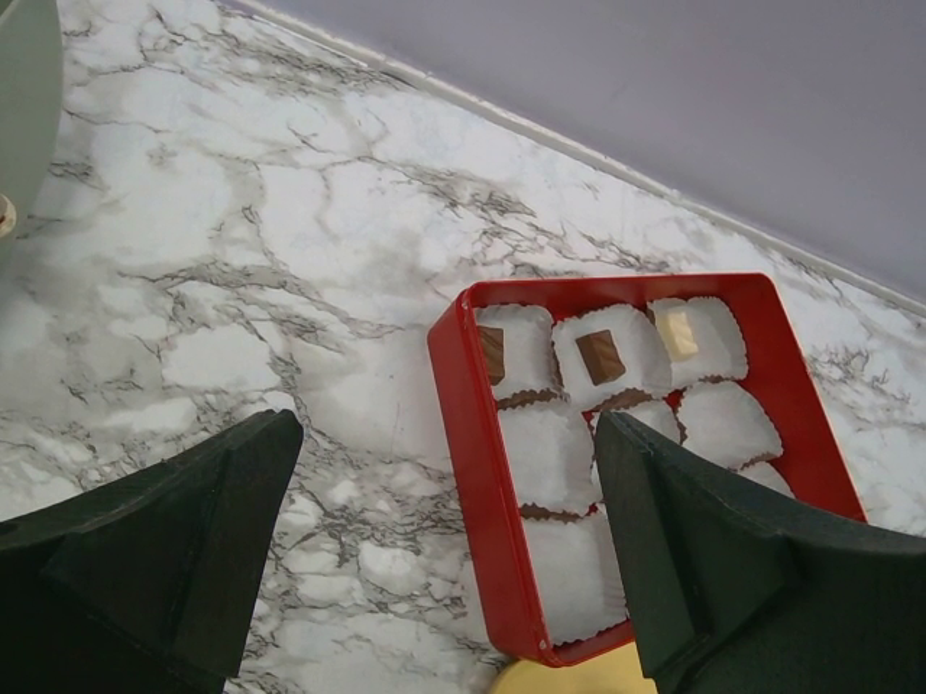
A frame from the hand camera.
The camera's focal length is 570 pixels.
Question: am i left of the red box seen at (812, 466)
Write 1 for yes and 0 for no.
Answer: 1

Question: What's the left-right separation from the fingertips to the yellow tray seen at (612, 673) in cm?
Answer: right: 9.1

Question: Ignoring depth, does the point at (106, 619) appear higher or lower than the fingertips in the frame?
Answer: lower

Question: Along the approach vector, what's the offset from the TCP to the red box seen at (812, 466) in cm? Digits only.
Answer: 10.9

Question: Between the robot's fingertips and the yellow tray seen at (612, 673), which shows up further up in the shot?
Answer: the robot's fingertips

